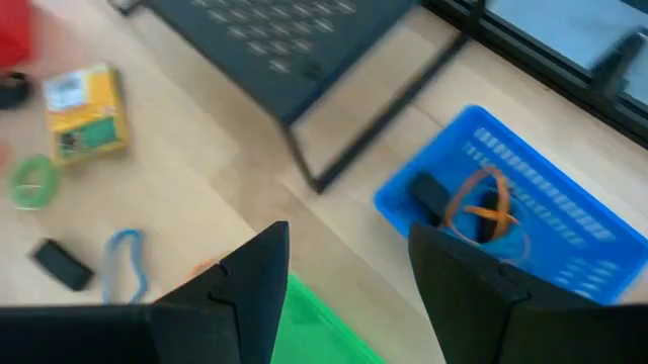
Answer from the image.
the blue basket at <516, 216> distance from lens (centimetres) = 26
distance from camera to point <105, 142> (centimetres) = 32
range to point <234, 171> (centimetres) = 31
